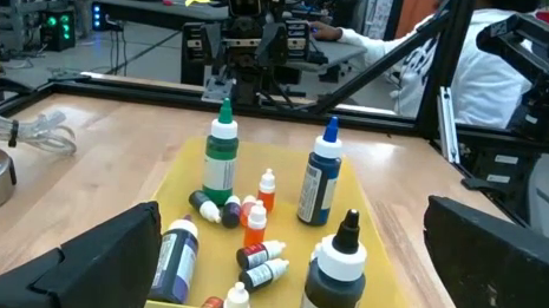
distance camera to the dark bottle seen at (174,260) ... 284 mm
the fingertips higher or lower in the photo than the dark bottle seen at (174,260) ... higher
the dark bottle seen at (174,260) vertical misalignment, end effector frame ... down by 124 mm
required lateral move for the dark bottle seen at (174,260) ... left
